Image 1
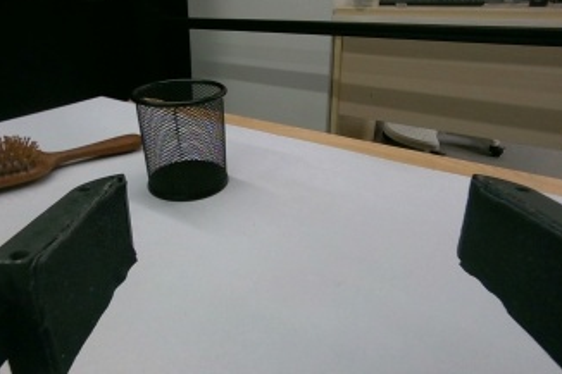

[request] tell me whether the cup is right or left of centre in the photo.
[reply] left
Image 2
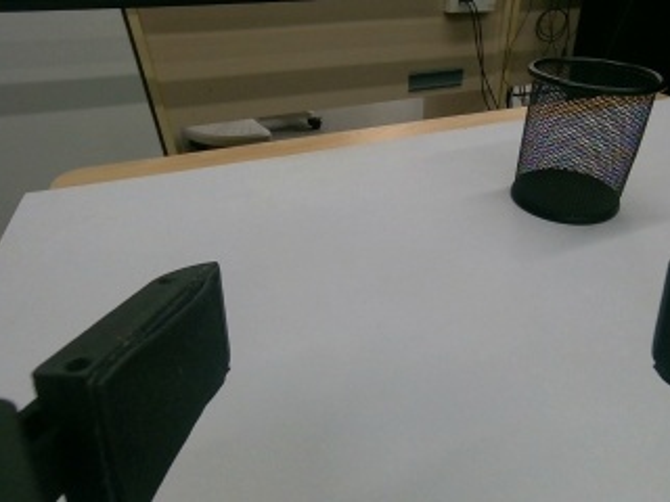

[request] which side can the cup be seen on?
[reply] right
